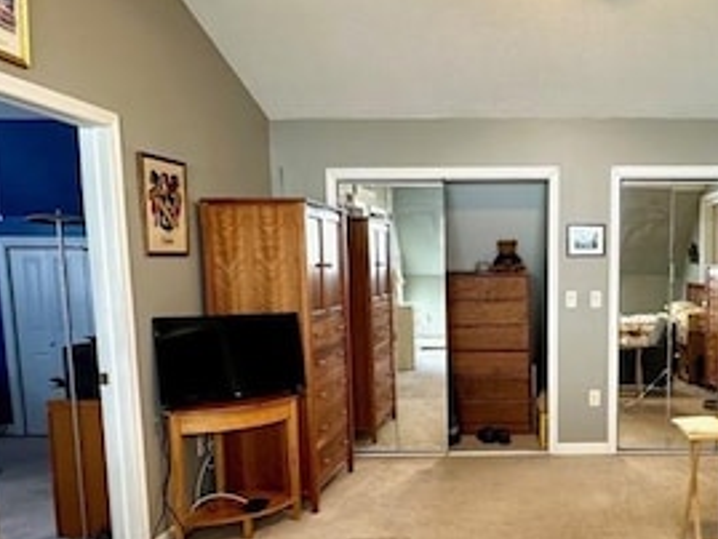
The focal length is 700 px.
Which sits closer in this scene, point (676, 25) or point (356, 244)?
point (676, 25)

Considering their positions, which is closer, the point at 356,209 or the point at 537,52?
the point at 537,52

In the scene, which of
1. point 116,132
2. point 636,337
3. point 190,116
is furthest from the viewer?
point 636,337

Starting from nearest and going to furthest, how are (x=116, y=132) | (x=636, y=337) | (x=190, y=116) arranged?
(x=116, y=132), (x=190, y=116), (x=636, y=337)

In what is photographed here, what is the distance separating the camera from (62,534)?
4.02 m

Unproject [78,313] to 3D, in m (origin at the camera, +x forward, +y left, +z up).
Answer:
(6.10, 2.02, -0.39)

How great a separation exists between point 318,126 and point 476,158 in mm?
1165

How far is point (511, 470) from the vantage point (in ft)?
15.3

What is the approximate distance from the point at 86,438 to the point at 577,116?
3.64 meters

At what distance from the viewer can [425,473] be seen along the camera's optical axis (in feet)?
15.7

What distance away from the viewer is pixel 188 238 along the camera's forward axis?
14.0ft

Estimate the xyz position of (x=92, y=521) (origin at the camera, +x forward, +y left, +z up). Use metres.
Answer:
(3.87, 1.28, -1.30)

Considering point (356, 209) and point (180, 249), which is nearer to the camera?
point (180, 249)

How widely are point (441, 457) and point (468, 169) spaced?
2.14 meters

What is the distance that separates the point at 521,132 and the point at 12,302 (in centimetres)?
420

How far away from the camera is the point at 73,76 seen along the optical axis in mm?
3428

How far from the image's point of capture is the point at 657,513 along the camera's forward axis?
11.7 ft

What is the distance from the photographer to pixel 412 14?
4255 mm

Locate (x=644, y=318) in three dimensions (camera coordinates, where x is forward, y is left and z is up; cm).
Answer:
(519, -228, -38)

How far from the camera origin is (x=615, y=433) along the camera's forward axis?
4.88 meters

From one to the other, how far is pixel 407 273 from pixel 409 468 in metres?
1.52

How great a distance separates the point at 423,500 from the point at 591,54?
9.75ft

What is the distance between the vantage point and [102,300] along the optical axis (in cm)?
364
